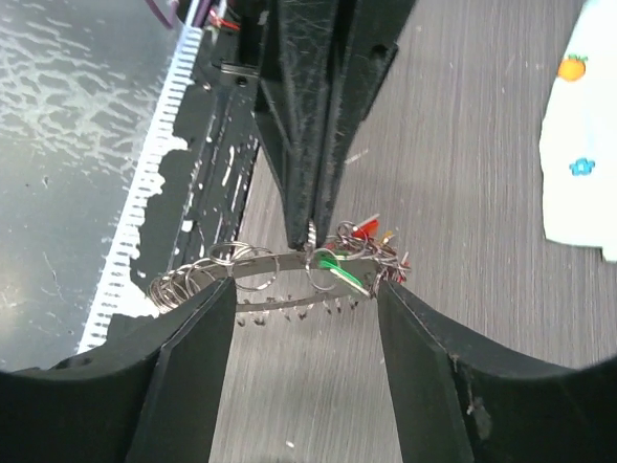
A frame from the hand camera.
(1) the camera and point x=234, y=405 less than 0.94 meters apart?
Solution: yes
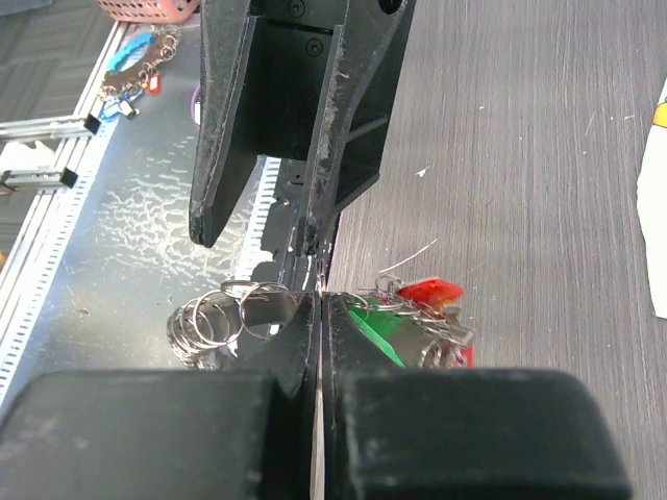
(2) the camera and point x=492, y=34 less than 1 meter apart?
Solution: yes
